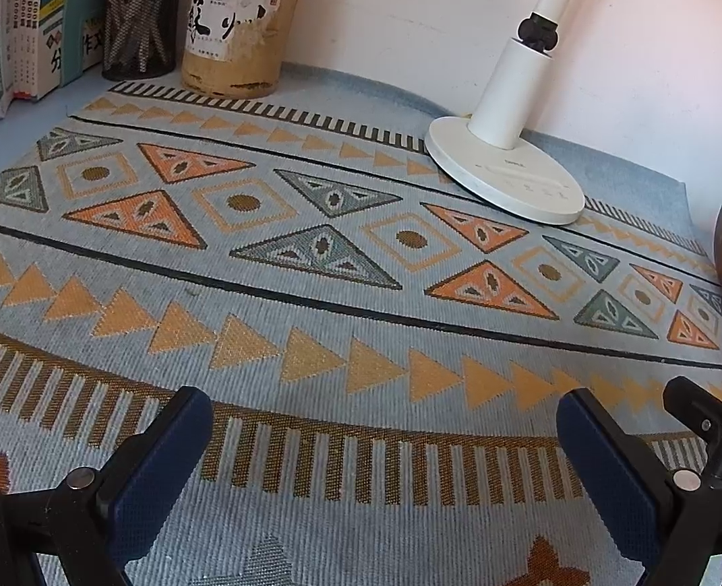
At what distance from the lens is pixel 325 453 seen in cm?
14.0

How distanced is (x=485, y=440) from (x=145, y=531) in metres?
0.133

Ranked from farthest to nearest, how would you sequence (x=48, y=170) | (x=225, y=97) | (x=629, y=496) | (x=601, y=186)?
(x=601, y=186) > (x=225, y=97) > (x=48, y=170) > (x=629, y=496)

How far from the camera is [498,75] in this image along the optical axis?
31.7cm

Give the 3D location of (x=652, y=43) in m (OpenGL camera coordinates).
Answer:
(0.329, 0.281, -0.319)

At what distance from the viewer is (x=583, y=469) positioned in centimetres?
8.8

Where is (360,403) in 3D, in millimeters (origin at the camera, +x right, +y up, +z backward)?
(0, -44, -159)

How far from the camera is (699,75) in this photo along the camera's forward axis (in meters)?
0.330

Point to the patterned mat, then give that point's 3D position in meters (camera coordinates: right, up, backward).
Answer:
(319, 252), at (-0.022, 0.021, -0.214)

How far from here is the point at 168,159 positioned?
0.777ft

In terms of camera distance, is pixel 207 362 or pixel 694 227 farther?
pixel 694 227

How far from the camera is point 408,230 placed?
9.81 inches

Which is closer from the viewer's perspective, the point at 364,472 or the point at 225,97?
the point at 364,472

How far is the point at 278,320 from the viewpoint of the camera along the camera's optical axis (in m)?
0.177

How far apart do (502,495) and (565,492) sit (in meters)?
0.033

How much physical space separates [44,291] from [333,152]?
0.714 ft

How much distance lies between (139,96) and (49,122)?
0.085 meters

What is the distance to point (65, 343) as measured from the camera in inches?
5.34
